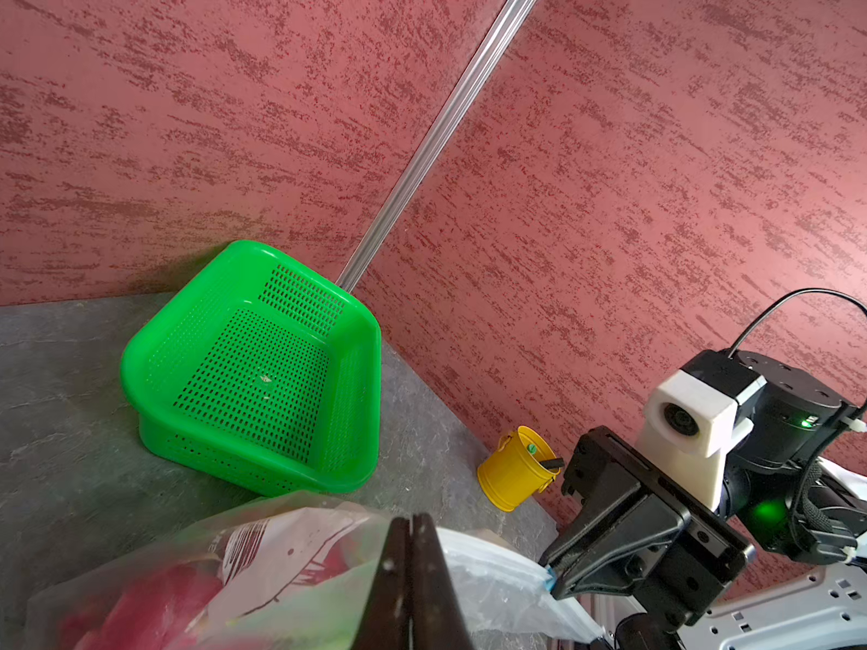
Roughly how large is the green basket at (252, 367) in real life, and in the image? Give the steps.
Physical size ≈ 26.8 cm
Edges: (145, 325), (379, 412)
Size in the image = √((379 - 145)² + (412 - 325)²) = 250 px
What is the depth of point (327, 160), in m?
0.61
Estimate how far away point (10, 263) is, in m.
0.37
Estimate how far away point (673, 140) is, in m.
0.63
